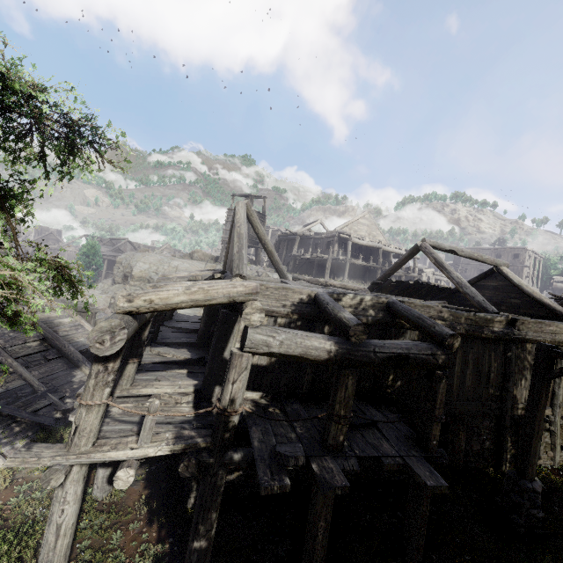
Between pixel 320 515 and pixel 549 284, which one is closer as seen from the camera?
pixel 320 515

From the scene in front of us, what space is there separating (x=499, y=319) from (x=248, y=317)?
9054mm

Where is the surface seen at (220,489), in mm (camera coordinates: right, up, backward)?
(-1092, -3716, -5027)

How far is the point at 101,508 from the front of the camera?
6.78m

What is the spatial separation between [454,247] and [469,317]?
660 cm

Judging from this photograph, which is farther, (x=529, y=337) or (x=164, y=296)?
(x=529, y=337)

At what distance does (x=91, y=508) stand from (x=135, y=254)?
96.6ft

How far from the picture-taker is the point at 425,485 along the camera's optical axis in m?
5.23

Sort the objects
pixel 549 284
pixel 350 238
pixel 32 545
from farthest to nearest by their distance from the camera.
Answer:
1. pixel 549 284
2. pixel 350 238
3. pixel 32 545

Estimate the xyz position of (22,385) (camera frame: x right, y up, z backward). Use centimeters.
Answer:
(-934, -376, -1015)

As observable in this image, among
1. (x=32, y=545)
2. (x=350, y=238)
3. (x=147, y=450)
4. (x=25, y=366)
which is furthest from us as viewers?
(x=350, y=238)

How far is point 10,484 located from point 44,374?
4.88m

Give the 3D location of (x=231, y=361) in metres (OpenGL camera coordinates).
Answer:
(-0.93, -1.48, -5.25)

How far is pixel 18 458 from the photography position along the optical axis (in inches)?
171

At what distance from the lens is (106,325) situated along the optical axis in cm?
450

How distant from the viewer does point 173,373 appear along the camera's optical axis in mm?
8523

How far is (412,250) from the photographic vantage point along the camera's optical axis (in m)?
14.6

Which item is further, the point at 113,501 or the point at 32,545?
the point at 113,501

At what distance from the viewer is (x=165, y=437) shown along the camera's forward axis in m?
5.16

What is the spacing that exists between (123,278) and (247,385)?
1124 inches

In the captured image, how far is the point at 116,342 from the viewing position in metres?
4.55

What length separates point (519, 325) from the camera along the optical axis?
31.9 feet

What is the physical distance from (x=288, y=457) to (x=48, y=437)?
8.55 metres
